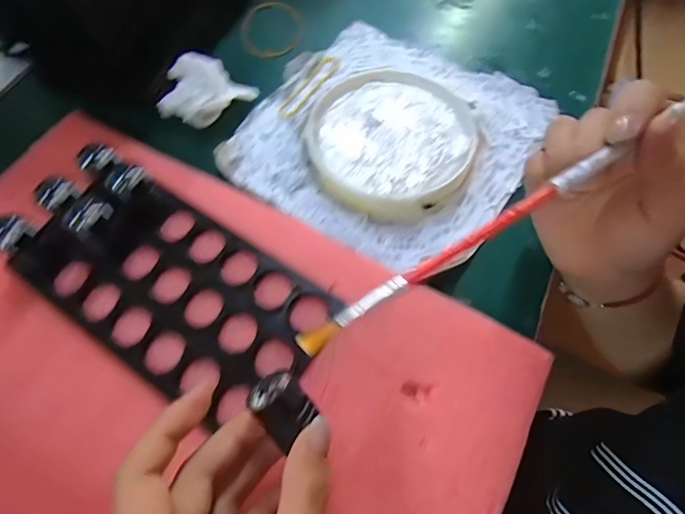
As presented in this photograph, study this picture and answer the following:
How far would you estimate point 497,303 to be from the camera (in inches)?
10.48

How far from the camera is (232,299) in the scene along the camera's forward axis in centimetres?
26.1

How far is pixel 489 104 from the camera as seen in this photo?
1.101 feet

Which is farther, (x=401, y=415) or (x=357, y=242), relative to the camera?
(x=357, y=242)

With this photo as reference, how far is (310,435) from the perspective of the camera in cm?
17.5

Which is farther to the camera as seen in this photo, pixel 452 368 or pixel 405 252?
pixel 405 252

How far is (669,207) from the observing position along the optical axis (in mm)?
195

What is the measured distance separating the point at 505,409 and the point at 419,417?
4.7 cm

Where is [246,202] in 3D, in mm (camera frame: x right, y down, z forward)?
(-66, -38, 295)

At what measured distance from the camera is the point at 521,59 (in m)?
0.366

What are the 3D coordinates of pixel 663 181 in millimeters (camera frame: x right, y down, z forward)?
(142, -34, 188)

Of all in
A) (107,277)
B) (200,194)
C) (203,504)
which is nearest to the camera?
(203,504)

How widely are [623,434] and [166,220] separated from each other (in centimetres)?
45.1

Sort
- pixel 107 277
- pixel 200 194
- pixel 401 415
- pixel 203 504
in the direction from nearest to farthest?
1. pixel 203 504
2. pixel 401 415
3. pixel 107 277
4. pixel 200 194

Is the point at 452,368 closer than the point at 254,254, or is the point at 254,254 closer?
the point at 452,368

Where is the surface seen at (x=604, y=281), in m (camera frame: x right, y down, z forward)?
(0.156, 0.015, 0.253)

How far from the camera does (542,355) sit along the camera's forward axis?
9.48 inches

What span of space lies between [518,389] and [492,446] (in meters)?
0.035

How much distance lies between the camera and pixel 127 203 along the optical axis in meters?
0.263

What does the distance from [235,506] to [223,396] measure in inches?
2.23

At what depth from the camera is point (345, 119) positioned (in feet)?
1.050

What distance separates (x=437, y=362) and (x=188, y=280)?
0.157 m

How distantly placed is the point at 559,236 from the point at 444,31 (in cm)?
23.9
